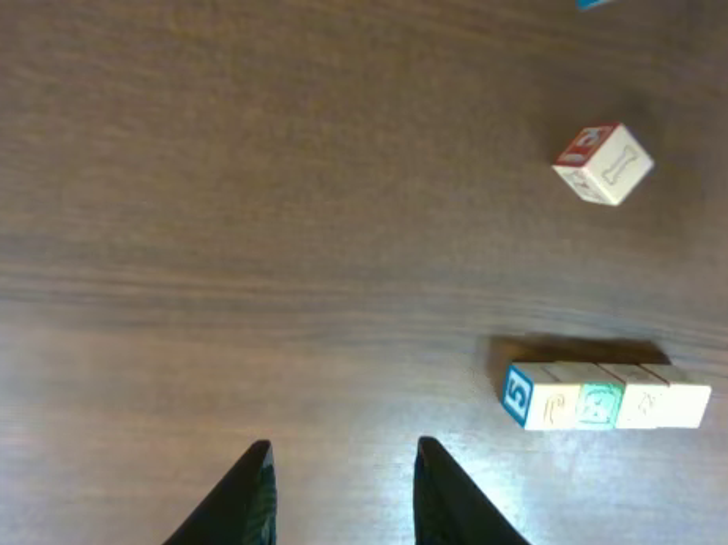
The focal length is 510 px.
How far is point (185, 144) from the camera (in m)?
0.25
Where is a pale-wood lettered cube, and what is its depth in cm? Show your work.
Location: (539, 399)
Edges: (504, 391), (575, 404)
Size in the image = sqrt((575 - 504)^2 + (404 - 391)^2) = 72 px
Real size ≈ 4.0 cm
Distance from the camera = focal length * real size / size in the image = 510 * 4.0 / 72 = 28.3 cm
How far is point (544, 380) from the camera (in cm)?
29.2
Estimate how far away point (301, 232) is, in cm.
27.0
